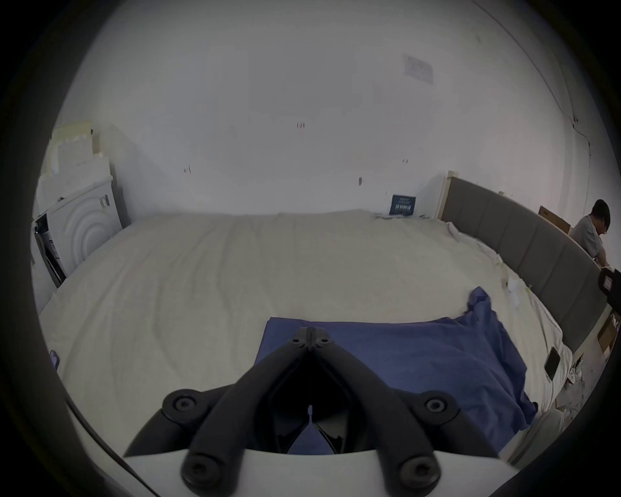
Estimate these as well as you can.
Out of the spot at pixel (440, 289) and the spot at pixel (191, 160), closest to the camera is the spot at pixel (440, 289).
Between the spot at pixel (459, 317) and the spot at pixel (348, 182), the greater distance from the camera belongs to the spot at pixel (348, 182).
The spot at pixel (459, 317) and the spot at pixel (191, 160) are 1322 millimeters apart.
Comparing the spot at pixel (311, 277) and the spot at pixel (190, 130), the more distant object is the spot at pixel (190, 130).
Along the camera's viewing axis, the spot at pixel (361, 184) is 972 millimeters out.
